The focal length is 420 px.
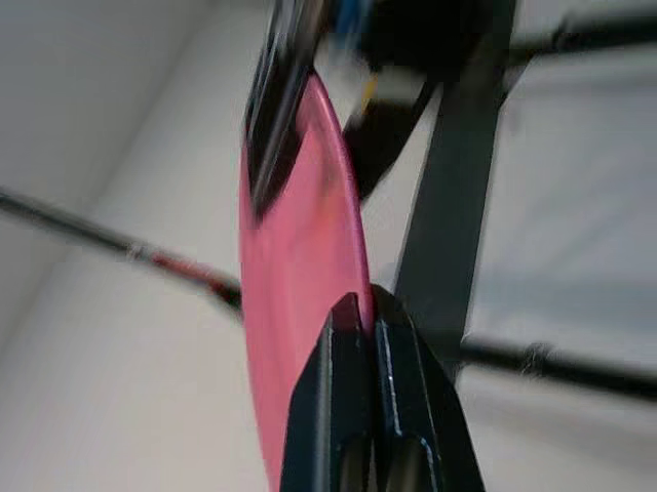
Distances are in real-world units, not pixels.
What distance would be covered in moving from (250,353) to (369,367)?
16.5 centimetres

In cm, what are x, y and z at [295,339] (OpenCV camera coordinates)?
(-1.6, 4.1, 18.2)

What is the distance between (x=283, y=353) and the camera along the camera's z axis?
0.19 m

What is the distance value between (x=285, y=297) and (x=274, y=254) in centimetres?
2.1

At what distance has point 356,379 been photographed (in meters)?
0.07

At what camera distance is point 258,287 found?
0.21 meters

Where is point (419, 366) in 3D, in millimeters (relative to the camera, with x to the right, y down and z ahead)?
(16, 22, 75)

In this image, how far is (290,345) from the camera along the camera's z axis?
18.7cm

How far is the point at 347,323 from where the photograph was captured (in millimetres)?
84

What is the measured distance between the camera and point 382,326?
0.08 m

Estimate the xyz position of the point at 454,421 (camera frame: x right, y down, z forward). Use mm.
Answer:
(20, 29, 68)

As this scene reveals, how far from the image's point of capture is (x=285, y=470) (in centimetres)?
6.5

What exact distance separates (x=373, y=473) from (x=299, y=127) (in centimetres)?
11.1

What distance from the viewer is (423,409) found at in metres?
0.07

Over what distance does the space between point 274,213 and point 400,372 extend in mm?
125

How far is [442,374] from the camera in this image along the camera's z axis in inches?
2.96

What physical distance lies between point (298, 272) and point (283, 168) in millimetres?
43
